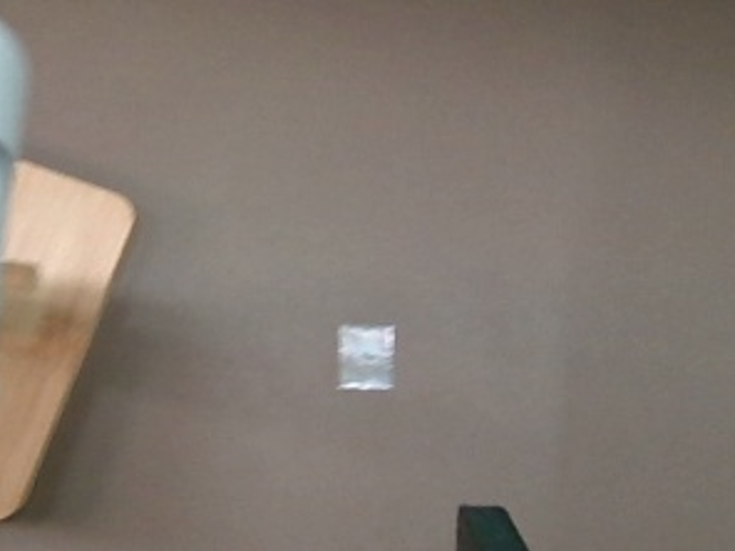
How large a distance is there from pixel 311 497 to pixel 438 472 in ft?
0.19

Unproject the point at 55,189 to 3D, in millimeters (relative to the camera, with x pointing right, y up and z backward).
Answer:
(-150, 41, -448)

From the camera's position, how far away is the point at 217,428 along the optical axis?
44.9 cm

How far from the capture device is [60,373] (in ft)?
1.42

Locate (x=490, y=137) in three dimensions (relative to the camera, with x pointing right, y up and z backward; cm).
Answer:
(6.0, 7.0, -48.7)

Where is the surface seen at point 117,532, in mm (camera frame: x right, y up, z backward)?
(-113, -115, -436)

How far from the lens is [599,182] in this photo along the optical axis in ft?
1.60

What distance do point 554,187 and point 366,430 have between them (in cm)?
15.0

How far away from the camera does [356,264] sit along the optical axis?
1.539ft

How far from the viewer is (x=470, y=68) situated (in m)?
0.49

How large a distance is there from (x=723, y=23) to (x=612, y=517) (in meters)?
0.25

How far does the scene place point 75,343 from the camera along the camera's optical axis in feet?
1.43

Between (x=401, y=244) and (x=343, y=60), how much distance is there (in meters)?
0.10

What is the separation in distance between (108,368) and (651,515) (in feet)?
0.84

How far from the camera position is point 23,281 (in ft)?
0.97

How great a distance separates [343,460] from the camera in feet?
1.49

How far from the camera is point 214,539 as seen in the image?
440mm

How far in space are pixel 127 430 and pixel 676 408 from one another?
253 mm
